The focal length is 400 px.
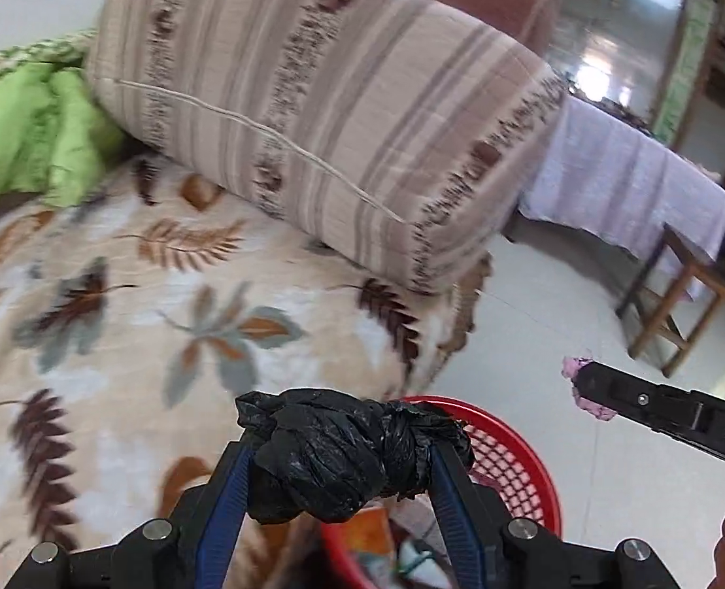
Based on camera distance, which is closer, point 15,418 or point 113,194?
point 15,418

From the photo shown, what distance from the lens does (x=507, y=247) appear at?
5.764ft

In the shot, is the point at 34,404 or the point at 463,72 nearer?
the point at 34,404

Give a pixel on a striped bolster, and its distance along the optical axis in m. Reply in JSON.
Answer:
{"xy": [329, 108], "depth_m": 0.426}

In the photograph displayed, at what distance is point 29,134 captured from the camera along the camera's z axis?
482mm

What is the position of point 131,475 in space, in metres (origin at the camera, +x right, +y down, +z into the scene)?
(-0.165, 0.125, 0.230)

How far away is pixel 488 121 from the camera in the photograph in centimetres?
36.2

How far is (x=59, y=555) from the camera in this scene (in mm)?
52

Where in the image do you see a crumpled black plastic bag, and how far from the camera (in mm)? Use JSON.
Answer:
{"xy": [342, 461], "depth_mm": 106}

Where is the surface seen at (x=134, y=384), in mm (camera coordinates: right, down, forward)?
(-194, 72, 296)

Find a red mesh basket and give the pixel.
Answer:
(532,493)

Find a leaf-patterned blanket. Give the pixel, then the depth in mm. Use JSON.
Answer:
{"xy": [16, 369], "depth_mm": 271}

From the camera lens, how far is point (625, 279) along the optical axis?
1.920 meters

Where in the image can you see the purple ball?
(600,412)

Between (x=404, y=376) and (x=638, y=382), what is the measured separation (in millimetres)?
292

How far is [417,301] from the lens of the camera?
49.3cm

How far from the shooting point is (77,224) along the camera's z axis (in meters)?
0.472

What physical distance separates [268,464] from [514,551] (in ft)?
0.227

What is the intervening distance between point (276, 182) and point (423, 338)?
0.280 meters

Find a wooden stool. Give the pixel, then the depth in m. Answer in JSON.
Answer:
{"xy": [676, 297], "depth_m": 1.181}

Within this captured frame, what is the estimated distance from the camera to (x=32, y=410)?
244mm

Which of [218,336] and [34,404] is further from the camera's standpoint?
[218,336]

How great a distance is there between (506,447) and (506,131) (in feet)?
1.005
